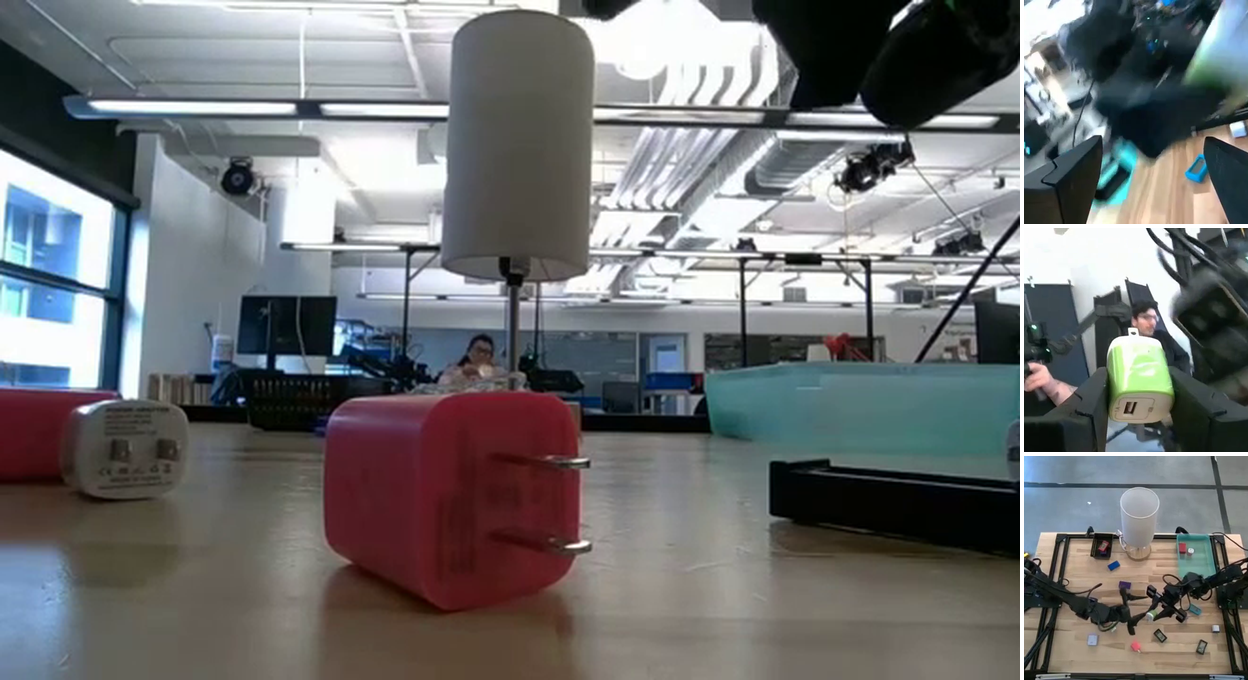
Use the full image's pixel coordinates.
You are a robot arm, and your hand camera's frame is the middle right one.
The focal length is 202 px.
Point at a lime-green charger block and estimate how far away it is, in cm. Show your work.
Pixel: (1140, 377)
Endpoints: (1109, 376), (1170, 374)
Apparent size = sqrt((1170 - 1109)**2 + (376 - 374)**2) = 61 px
Actual size ~ 2.8 cm
Depth = focal length * actual size / apparent size = 202 * 2.8 / 61 = 9.3 cm
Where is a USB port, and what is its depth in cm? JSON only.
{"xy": [1131, 408], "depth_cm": 9.0}
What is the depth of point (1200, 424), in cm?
6.8
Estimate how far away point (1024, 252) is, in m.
2.652
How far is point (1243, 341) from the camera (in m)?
0.152
